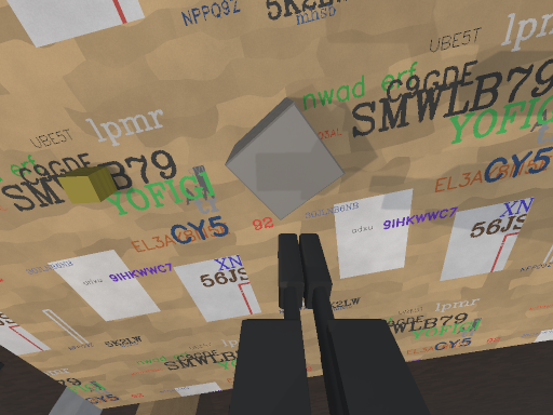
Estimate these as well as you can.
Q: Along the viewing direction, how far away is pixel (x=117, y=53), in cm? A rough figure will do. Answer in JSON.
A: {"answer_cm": 13}
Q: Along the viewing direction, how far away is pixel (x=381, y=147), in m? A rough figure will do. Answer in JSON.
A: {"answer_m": 0.17}
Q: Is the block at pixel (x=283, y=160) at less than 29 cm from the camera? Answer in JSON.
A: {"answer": true}
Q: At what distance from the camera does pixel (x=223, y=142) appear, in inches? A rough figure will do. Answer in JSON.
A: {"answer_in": 6}
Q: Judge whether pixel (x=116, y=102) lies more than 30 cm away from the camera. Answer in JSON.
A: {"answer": false}
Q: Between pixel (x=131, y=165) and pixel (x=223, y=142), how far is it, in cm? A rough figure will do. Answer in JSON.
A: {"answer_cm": 7}
